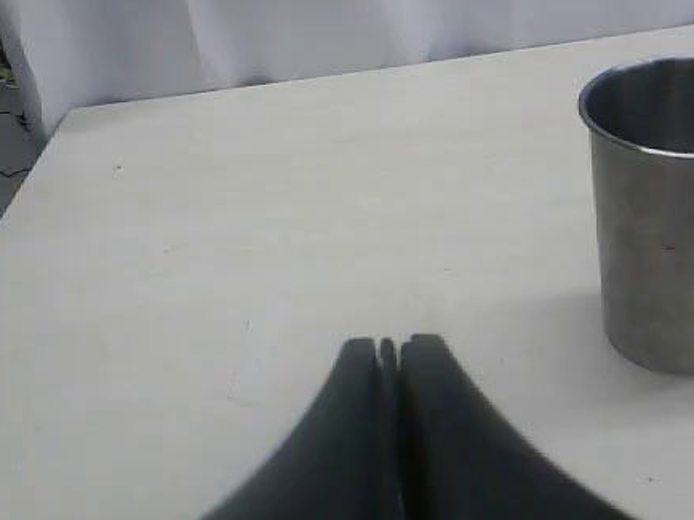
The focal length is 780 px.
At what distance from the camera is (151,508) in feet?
1.110

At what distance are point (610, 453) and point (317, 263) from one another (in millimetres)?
200

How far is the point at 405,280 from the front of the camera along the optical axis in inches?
17.05

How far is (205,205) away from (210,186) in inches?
0.94

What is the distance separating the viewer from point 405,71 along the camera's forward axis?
663mm

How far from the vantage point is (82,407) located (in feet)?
1.286

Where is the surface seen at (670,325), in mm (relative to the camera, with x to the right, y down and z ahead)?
(138, 28, 331)

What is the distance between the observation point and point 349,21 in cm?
64.4

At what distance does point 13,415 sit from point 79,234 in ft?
0.515

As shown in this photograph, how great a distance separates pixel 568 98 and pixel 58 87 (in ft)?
1.358

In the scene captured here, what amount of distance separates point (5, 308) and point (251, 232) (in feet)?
0.476

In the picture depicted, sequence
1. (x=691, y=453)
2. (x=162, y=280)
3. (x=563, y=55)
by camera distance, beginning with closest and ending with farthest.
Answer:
(x=691, y=453)
(x=162, y=280)
(x=563, y=55)

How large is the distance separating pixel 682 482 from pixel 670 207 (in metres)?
0.108

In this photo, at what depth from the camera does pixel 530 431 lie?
13.35 inches

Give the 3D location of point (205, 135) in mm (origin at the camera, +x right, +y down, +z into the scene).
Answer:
(-109, -97, 613)

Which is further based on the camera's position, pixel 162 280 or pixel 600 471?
pixel 162 280

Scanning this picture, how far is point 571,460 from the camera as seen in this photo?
1.061 feet

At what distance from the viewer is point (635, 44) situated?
0.641m

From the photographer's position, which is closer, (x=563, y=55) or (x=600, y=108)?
(x=600, y=108)

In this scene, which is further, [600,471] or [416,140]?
[416,140]

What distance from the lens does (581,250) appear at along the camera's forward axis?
432 mm

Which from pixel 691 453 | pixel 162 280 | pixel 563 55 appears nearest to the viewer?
pixel 691 453

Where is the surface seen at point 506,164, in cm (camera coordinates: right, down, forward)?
(10.6, -6.4, 51.8)
